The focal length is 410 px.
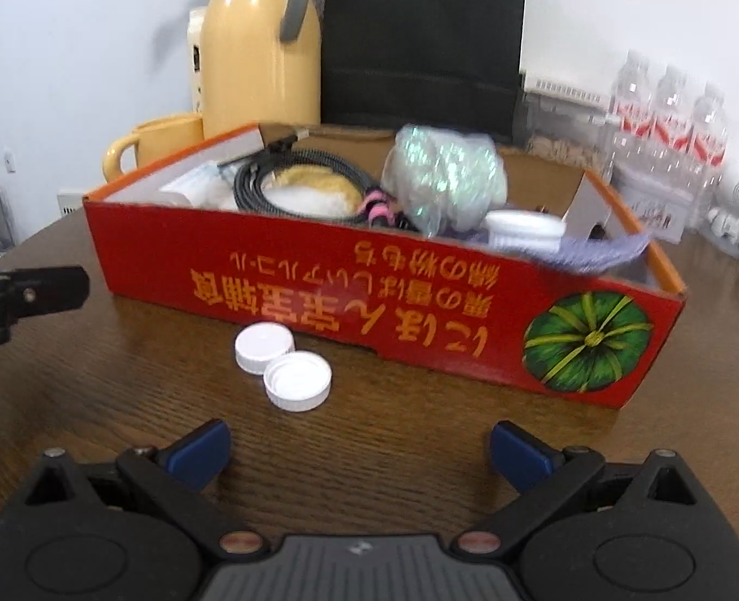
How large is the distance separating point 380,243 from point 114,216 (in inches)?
6.07

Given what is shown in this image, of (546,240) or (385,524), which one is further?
(546,240)

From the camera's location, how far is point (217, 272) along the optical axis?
0.195m

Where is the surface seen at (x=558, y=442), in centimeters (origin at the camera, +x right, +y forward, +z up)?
(8.4, 15.8, -6.2)

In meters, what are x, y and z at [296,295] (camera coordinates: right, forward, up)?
(-0.034, 0.189, 0.003)

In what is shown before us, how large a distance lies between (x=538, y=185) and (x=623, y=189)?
0.162m

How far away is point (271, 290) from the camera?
0.192 meters

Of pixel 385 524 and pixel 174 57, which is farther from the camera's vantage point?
pixel 174 57

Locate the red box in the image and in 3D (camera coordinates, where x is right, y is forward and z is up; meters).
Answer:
[362, 295], at (-0.003, 0.178, 0.002)

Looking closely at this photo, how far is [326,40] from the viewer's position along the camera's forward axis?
0.448 meters

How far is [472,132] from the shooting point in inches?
17.68

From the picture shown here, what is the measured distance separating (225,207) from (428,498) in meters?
0.185

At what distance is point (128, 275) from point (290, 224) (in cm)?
13.0

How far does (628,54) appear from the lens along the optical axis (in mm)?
387

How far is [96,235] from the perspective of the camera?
20.8cm

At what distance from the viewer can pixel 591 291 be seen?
14.4 cm

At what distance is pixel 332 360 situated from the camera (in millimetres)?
195

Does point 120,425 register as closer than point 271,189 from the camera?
Yes
